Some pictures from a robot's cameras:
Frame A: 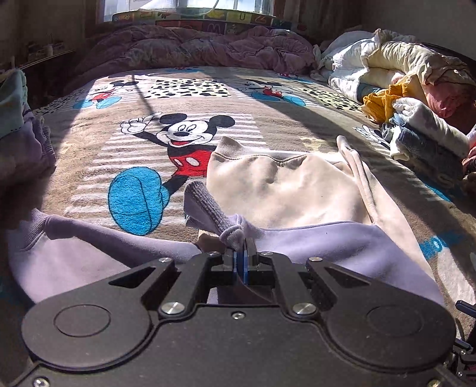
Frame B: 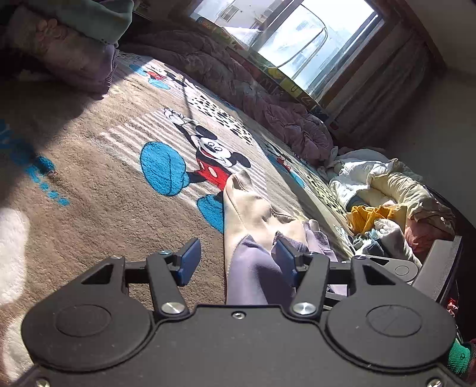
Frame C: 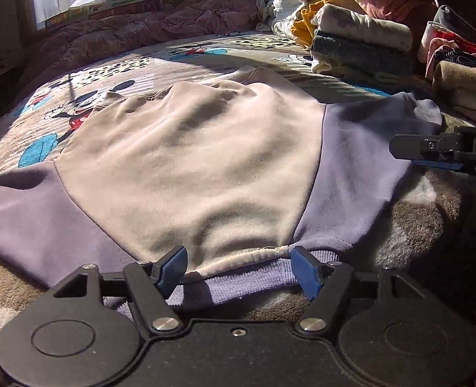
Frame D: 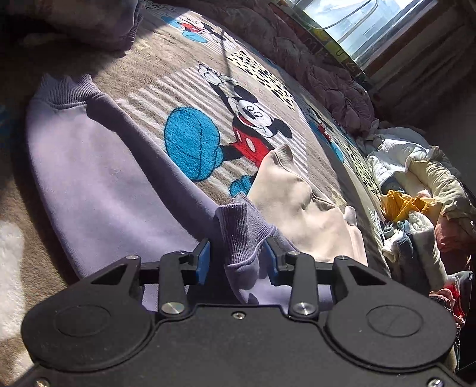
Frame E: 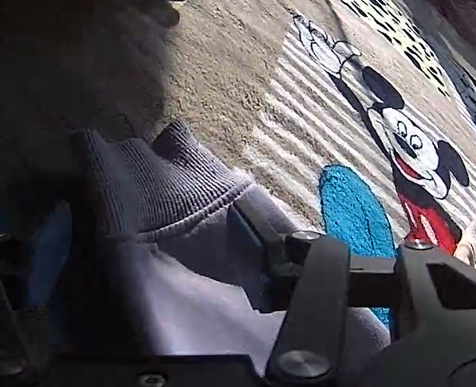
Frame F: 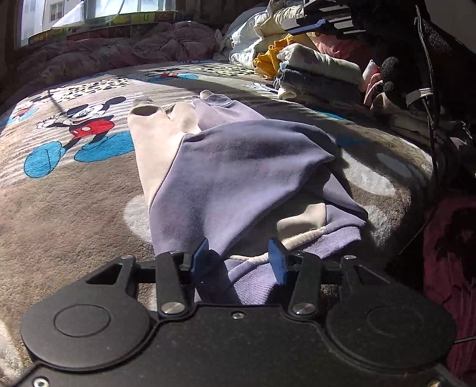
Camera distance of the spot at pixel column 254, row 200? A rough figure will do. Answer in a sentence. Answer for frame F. The camera is separated from the spot at pixel column 254, row 200 by 194mm.
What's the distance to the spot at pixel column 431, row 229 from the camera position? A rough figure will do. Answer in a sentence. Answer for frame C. The camera is separated from the spot at pixel column 431, row 229 by 168mm.
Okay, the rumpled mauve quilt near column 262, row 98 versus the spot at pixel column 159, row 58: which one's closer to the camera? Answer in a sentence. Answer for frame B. Comparing how far the rumpled mauve quilt near column 262, row 98 and the spot at pixel column 159, row 58 are from the camera, the nearer is the spot at pixel column 159, row 58.
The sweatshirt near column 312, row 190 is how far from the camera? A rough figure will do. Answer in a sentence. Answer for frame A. Seen from the camera, the sweatshirt near column 312, row 190 lies at a depth of 281mm.
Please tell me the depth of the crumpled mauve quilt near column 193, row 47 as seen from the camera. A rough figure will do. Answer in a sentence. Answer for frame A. The picture puts the crumpled mauve quilt near column 193, row 47 at a depth of 1129mm.
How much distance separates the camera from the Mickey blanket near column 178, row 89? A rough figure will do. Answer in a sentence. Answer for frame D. The distance between the lens and the Mickey blanket near column 178, row 89 is 292mm.
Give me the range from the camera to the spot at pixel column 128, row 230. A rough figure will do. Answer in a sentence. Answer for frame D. The distance between the lens and the spot at pixel column 128, row 230 is 139mm.
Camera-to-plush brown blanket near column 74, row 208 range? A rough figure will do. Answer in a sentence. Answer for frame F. From the lens, the plush brown blanket near column 74, row 208 is about 172mm away.
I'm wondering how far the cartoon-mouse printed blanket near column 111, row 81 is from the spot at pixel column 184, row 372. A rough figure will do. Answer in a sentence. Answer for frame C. The distance from the spot at pixel column 184, row 372 to the cartoon-mouse printed blanket near column 111, row 81 is 689mm.
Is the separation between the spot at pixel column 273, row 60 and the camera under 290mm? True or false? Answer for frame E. False.
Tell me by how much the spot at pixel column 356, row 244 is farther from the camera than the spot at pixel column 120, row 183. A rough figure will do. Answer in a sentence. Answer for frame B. The depth gap between the spot at pixel column 120, row 183 and the farther spot at pixel column 356, row 244 is 452mm.
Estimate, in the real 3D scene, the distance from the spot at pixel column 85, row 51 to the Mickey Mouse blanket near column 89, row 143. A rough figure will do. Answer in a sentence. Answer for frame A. The distance from the spot at pixel column 85, row 51 to the Mickey Mouse blanket near column 89, row 143 is 1397mm.
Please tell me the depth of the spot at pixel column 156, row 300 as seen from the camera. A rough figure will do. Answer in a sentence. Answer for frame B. In camera coordinates, the spot at pixel column 156, row 300 has a depth of 63mm.
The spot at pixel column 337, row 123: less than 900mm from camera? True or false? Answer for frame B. False.
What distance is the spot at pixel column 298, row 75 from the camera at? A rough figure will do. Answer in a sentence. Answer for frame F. Measured from the camera, the spot at pixel column 298, row 75 is 499mm away.
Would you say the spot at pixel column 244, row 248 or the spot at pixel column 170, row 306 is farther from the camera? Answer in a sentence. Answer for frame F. From the camera's viewpoint, the farther of the spot at pixel column 244, row 248 and the spot at pixel column 170, row 306 is the spot at pixel column 244, row 248.
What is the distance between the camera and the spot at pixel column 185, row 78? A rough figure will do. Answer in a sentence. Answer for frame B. From where the picture was taken, the spot at pixel column 185, row 78 is about 1012mm away.
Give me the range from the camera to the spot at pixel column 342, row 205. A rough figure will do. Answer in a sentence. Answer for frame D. The spot at pixel column 342, row 205 appears at a camera distance of 451mm.
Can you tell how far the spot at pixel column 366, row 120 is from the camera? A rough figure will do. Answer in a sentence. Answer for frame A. Relative to the camera, the spot at pixel column 366, row 120 sits at a depth of 661mm.
